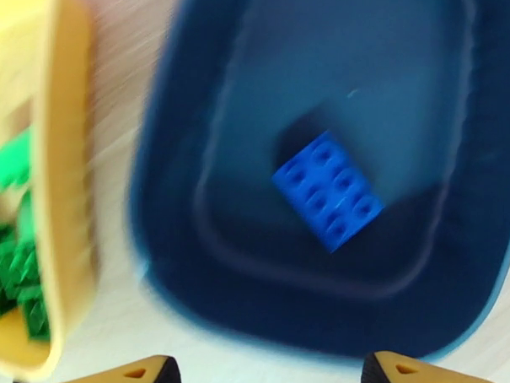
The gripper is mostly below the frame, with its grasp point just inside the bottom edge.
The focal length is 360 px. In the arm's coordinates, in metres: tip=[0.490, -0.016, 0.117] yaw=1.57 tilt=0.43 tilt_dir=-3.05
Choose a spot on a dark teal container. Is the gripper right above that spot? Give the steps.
Dark teal container: pixel (170, 185)
Going straight down, the gripper lands at: (278, 279)
Gap right in the picture ≈ -0.047 m
Gap up in the picture ≈ 0.051 m
Picture right, in the arm's axes = (cos(yaw), sin(yaw)) = (cos(1.57), sin(1.57)) = (0.001, 1.000)
Picture up, in the arm's axes = (-sin(yaw), cos(yaw)) = (-1.000, 0.001)
Move = gap right × picture right + gap up × picture up = -0.047 × (0.001, 1.000) + 0.051 × (-1.000, 0.001) = (-0.051, -0.047) m
Target = tip + move = (0.490, -0.016) + (-0.051, -0.047) = (0.439, -0.063) m
Distance to move = √((-0.051)² + (-0.047)²) = 0.069 m
Lined up (within 0.02 m)? 0.069 ≥ 0.02, so no
